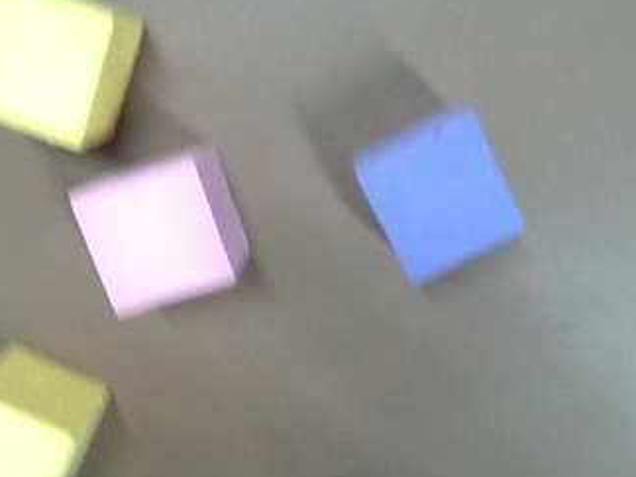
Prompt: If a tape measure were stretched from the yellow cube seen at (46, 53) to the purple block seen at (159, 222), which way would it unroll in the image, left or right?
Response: right

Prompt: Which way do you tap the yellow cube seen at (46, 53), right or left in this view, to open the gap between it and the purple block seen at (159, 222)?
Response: left

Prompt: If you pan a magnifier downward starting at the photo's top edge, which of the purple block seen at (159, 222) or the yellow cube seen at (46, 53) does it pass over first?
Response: the yellow cube

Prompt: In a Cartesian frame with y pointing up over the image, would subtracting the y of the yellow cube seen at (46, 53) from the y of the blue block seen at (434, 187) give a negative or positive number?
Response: negative

